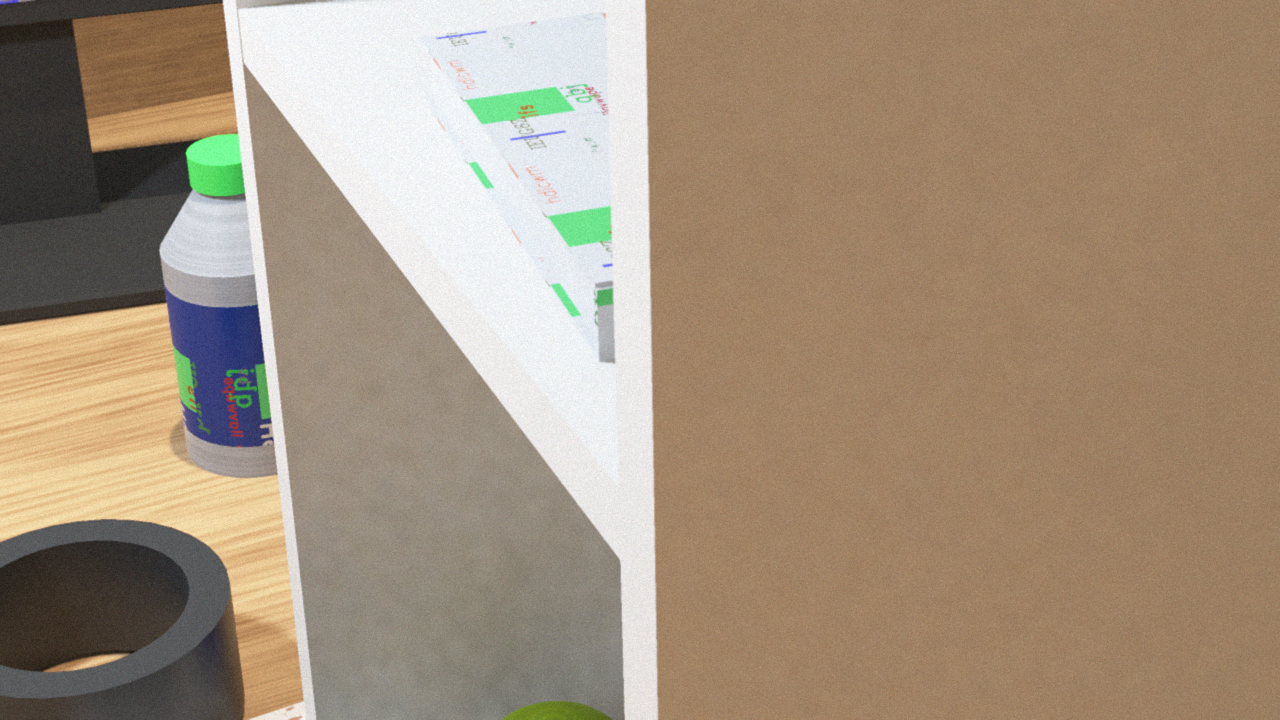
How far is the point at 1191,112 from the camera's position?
1.199 ft

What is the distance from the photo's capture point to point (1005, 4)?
34.1 centimetres

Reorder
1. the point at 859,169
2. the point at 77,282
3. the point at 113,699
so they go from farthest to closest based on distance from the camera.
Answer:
the point at 77,282
the point at 113,699
the point at 859,169

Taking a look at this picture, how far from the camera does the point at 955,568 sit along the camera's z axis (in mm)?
391

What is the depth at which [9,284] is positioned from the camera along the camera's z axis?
104.8cm

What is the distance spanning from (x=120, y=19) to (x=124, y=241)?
3.037 meters

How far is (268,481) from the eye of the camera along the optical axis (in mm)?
911

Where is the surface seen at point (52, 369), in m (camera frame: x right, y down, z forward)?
(-0.263, 0.004, 0.996)

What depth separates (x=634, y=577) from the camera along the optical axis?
0.374m

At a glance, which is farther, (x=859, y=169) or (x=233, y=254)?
(x=233, y=254)

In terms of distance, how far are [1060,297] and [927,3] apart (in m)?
0.063

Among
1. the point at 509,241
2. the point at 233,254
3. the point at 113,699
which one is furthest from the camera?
the point at 233,254

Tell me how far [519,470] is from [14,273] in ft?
1.529

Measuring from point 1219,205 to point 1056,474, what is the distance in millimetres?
54

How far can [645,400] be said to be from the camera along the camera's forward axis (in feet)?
1.149

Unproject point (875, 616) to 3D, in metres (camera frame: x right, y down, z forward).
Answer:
(0.041, 0.045, 0.388)

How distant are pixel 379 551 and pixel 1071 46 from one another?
1.213ft

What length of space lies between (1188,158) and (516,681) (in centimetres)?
39.5

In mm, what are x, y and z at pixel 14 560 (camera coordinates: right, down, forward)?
(-218, 70, 775)

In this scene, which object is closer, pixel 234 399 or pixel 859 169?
pixel 859 169

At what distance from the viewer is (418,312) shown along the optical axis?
2.098ft

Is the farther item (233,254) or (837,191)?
(233,254)

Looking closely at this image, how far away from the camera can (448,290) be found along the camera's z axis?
446 millimetres
